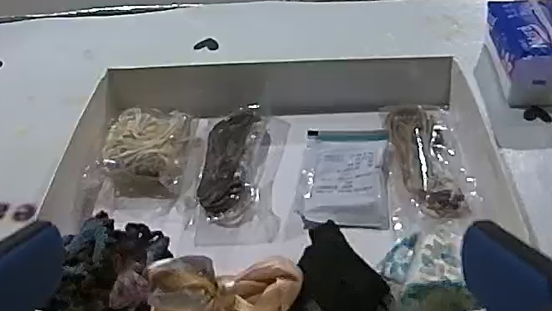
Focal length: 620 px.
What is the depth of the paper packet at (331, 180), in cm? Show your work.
Actual size ≈ 7.1 cm
Opposite edges: (298, 181), (386, 179)
Apparent size = √((386 − 298)² + (181 − 179)²) = 88 px
Depth = focal length × actual size ÷ apparent size = 620 × 7.1 ÷ 88 = 50.0 cm
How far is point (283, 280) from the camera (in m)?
0.361
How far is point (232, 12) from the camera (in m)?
0.752
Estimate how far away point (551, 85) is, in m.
0.536
